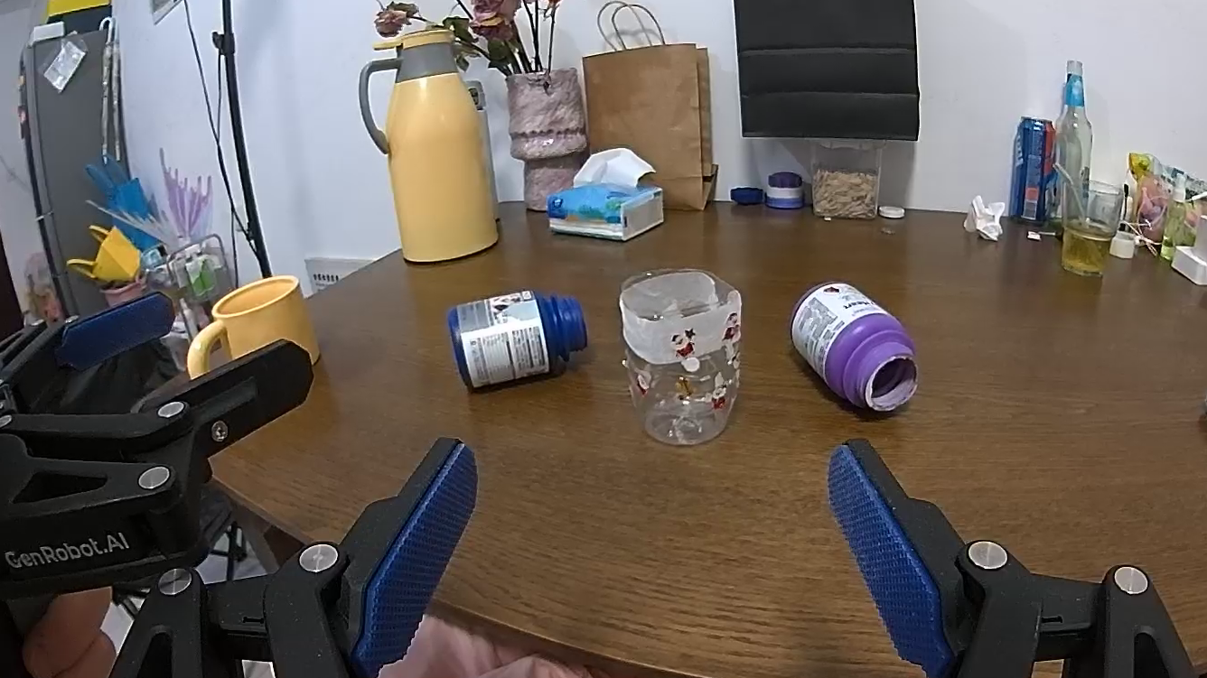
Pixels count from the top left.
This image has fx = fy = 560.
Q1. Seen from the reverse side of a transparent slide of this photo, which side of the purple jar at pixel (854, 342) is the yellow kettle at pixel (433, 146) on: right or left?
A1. Right.

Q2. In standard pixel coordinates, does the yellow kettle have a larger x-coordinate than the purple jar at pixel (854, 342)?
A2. No.

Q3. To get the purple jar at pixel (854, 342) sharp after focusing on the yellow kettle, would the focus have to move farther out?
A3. No.

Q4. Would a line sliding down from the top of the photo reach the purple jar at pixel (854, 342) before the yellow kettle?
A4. No.

